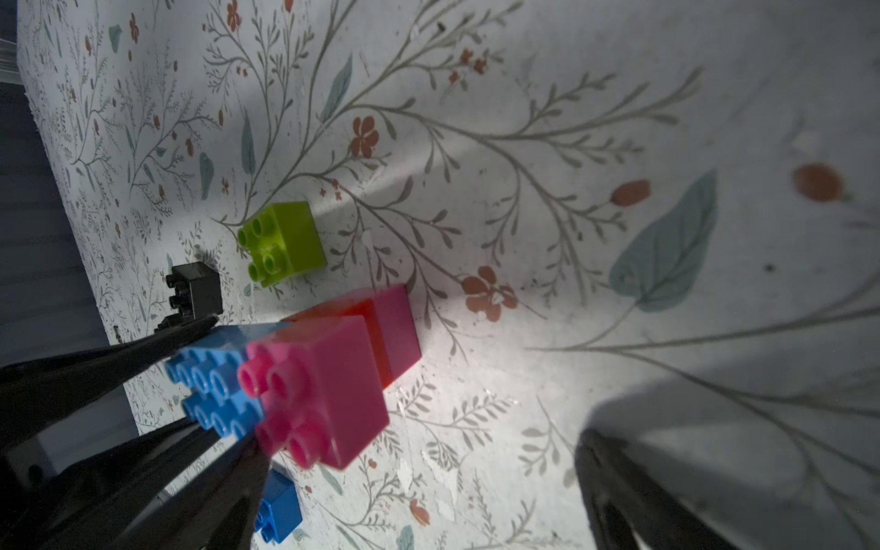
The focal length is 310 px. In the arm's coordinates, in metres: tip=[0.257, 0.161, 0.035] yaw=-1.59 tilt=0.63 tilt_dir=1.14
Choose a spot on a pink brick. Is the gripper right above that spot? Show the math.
Pink brick: pixel (310, 373)
Going straight down, the gripper lands at: (472, 394)
Gap right in the picture ≈ -0.018 m
Gap up in the picture ≈ 0.031 m
Picture right, in the arm's axes = (cos(yaw), sin(yaw)) = (cos(-1.59), sin(-1.59)) = (-0.019, -1.000)
Picture up, in the arm's axes = (-sin(yaw), cos(yaw)) = (1.000, -0.019)
Move = gap right * picture right + gap up * picture up = -0.018 * (-0.019, -1.000) + 0.031 * (1.000, -0.019) = (0.031, 0.017) m
Target = tip + move = (0.257, 0.161) + (0.031, 0.017) = (0.288, 0.178) m
Distance to move = sqrt(0.031^2 + 0.017^2) = 0.035 m
Lined up (within 0.02 m)? 0.035 >= 0.02, so no
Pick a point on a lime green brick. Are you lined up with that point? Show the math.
Lime green brick: pixel (279, 239)
Going straight down, the gripper lands at: (472, 394)
Gap right in the picture ≈ -0.088 m
Gap up in the picture ≈ 0.052 m
Picture right, in the arm's axes = (cos(yaw), sin(yaw)) = (cos(-1.59), sin(-1.59)) = (-0.019, -1.000)
Picture up, in the arm's axes = (-sin(yaw), cos(yaw)) = (1.000, -0.019)
Move = gap right * picture right + gap up * picture up = -0.088 * (-0.019, -1.000) + 0.052 * (1.000, -0.019) = (0.054, 0.087) m
Target = tip + move = (0.257, 0.161) + (0.054, 0.087) = (0.311, 0.248) m
Distance to move = sqrt(0.054^2 + 0.087^2) = 0.102 m
Lined up (within 0.02 m)? 0.102 >= 0.02, so no
